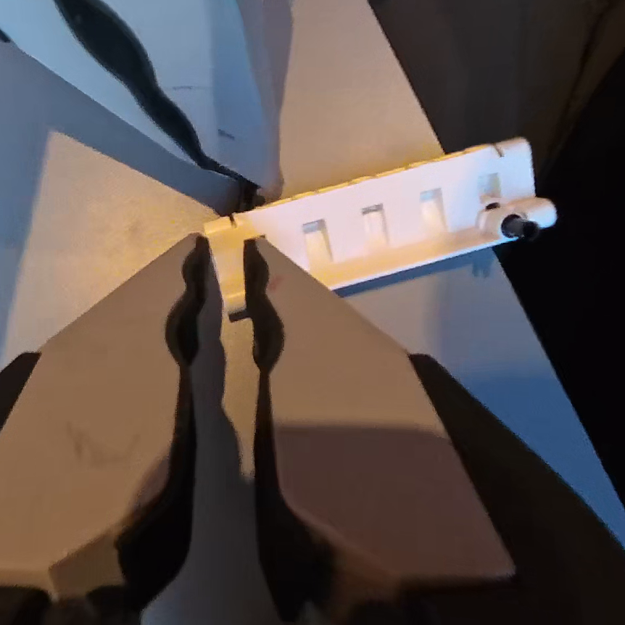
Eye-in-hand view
How far is the surface at x=128, y=454 located from the surface at x=87, y=518?
=> Roughly 1.0 centimetres
How far is the surface at x=42, y=387 located from the surface at x=69, y=474?
=> Roughly 1.8 centimetres
How far is the surface at x=611, y=604 located from the surface at x=495, y=32?
=> Roughly 27.2 centimetres
